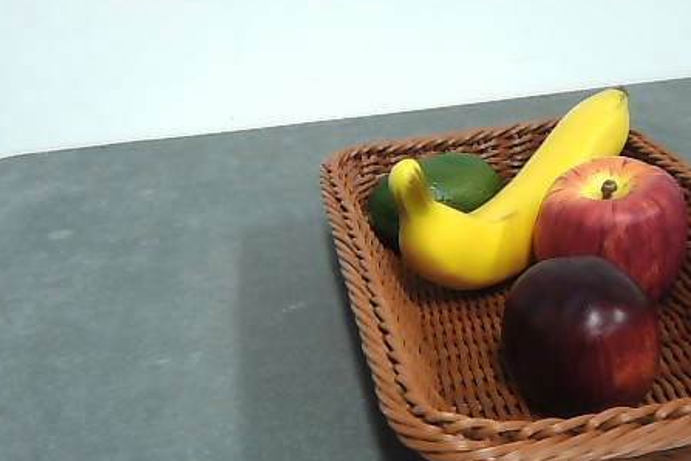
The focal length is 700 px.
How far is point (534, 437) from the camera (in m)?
0.213
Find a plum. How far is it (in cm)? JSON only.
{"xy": [580, 336], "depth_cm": 26.2}
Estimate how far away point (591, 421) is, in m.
0.214
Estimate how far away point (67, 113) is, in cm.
66.6
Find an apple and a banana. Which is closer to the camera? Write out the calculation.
Apple: pixel (611, 221), depth ~ 31.4 cm
Banana: pixel (510, 203), depth ~ 37.6 cm
Depths: 31.4 < 37.6
Closer to the camera: apple
